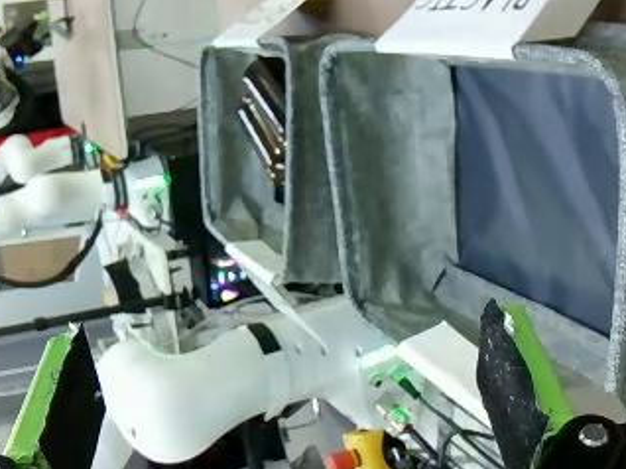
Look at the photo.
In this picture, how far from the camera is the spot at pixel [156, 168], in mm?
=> 1851 mm
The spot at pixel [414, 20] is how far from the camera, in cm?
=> 42.4 cm
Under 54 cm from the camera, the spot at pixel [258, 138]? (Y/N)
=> N
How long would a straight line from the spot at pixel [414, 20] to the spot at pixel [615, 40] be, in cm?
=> 13.2 cm
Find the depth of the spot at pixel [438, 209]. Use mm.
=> 567 mm
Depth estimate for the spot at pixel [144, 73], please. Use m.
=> 2.146 m
